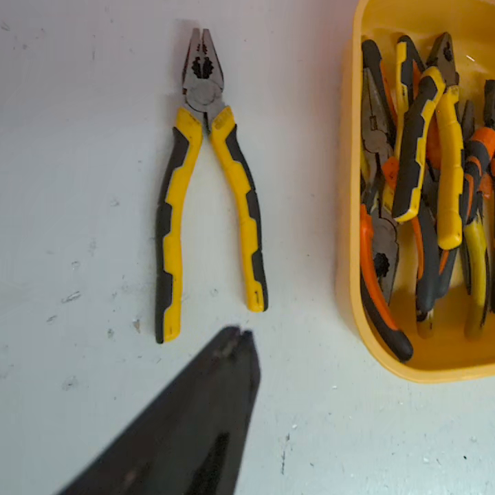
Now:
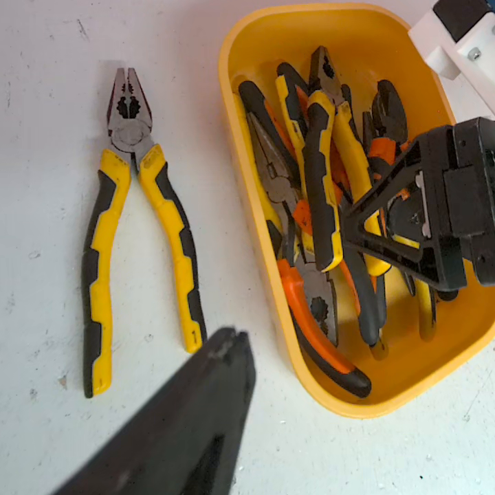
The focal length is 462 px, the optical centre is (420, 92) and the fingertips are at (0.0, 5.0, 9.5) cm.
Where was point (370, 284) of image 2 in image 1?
[436, 256]
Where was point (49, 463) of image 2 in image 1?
[122, 398]
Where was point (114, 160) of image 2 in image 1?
[188, 118]
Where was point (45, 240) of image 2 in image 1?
[124, 190]
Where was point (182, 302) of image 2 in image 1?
[246, 262]
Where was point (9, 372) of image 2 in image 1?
[91, 311]
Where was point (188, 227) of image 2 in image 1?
[254, 190]
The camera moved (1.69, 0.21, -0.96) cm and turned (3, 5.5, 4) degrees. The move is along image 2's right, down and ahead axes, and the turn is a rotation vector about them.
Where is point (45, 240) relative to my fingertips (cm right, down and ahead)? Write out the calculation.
In image 1: (124, 190)
Lens distortion: small
With the camera's turn undone = (124, 190) rotated by (-3, -5.5, -4) degrees = (62, 247)
Shift in x = 62 - 45 = 17 px
Pixels from centre = 62 - 420 = -358 px
Depth = (focal length · move right - pixels from centre · move ahead) / shift = (462 · 1.69 - (-358) · (-0.96)) / 17 = (780.78 - 343.68) / 17 = 437.1 / 17 = 25.7 cm
Right of the camera ≈ -20.9 cm
Down from the camera ≈ 7.7 cm
From the fingertips = (right, down, depth) - fingertips = (-20.9, 7.7, 25.7) - (0.0, 5.0, 9.5) = (-20.9, 2.7, 16.2) cm
Is that point where the fingertips would close? no
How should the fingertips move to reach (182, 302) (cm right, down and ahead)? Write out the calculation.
In image 1: (246, 262)
Lens distortion: small
With the camera's turn undone = (246, 262) rotated by (-3, -5.5, -4) degrees = (203, 312)
Shift in x = 203 - 182 = 21 px
Pixels from centre = 203 - 420 = -217 px
Depth = (focal length · move right - pixels from centre · move ahead) / shift = (462 · 1.69 - (-217) · (-0.96)) / 21 = (780.78 - 208.32) / 21 = 572.46 / 21 = 27.3 cm
Right of the camera ≈ -14.1 cm
Down from the camera ≈ 11.7 cm
From the fingertips = (right, down, depth) - fingertips = (-14.1, 11.7, 27.3) - (0.0, 5.0, 9.5) = (-14.1, 6.7, 17.8) cm
Is that point where the fingertips would close? no
